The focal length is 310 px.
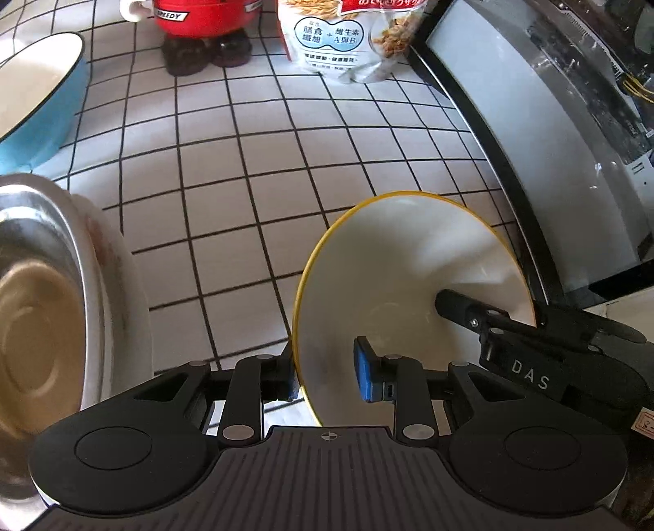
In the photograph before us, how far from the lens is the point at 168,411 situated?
63mm

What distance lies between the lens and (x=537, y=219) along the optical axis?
23.6cm

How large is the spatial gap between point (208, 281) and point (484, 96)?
0.31m

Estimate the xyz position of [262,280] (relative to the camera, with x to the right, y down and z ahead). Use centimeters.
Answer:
(-4.1, 0.6, 19.2)

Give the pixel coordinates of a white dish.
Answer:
[118, 285]

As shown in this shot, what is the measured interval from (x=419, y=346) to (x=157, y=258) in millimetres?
172

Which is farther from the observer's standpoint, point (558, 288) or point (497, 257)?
point (558, 288)

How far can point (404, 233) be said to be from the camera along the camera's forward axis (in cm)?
16.0

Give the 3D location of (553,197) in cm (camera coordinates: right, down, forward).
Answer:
(20.2, -6.4, 21.5)

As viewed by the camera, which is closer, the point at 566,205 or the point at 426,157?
the point at 566,205

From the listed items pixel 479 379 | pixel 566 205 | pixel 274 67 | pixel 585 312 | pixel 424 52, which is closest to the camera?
pixel 479 379

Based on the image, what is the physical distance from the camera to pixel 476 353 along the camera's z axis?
0.17m

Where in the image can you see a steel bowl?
[32,285]

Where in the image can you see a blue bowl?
(41, 102)

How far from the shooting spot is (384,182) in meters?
0.24

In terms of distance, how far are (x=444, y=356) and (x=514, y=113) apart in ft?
0.78

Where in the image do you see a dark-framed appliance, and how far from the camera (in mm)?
[531,143], 220 mm

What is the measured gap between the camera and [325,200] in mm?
223

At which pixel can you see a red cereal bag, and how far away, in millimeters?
(347, 41), 215 millimeters

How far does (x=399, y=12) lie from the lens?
0.674 ft

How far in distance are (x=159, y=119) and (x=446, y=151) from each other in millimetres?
273

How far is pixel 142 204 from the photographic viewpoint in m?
0.18

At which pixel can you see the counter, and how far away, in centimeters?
[266,163], 21.8 centimeters
